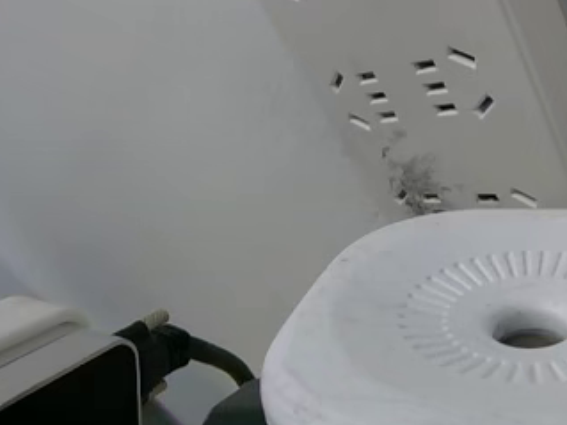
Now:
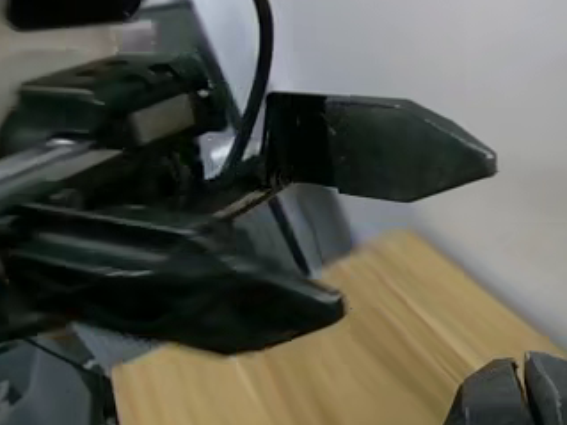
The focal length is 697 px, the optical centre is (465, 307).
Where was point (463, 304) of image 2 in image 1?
out of view
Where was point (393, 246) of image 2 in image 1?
out of view
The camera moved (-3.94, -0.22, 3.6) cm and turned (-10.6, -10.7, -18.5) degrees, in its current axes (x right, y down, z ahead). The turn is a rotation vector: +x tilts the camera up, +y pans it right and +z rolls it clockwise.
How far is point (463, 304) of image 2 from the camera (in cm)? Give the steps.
Same point in image 1: out of view, so can't triangulate
Estimated depth ≈ 52.9 cm
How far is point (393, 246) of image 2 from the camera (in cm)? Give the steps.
Same point in image 1: out of view, so can't triangulate
Estimated depth ≈ 63.1 cm
